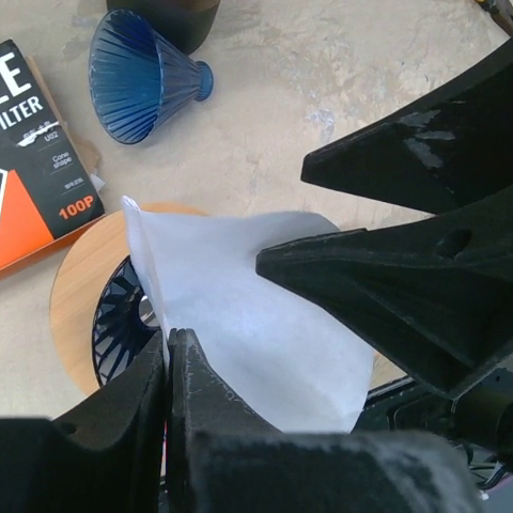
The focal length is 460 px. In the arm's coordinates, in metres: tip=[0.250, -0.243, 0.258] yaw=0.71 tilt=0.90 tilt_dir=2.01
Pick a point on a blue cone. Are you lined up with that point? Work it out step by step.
Blue cone: at (148, 80)
Where the gripper would land if lowered straight down: (123, 308)
Offset right in the picture: about 0.039 m
Offset up in the picture: about 0.176 m
Picture right, in the arm's axes = (cos(yaw), sin(yaw)) = (cos(0.71), sin(0.71)) = (0.758, 0.652)
Picture up, in the arm's axes = (-sin(yaw), cos(yaw)) = (-0.652, 0.758)
Move = offset right * picture right + offset up * picture up = 0.039 * (0.758, 0.652) + 0.176 * (-0.652, 0.758) = (-0.085, 0.159) m
Goal = tip + move = (0.250, -0.243) + (-0.085, 0.159) = (0.165, -0.084) m
Distance to move = sqrt((-0.085)^2 + 0.159^2) = 0.180 m
Lined up (within 0.02 m)? 0.180 >= 0.02, so no
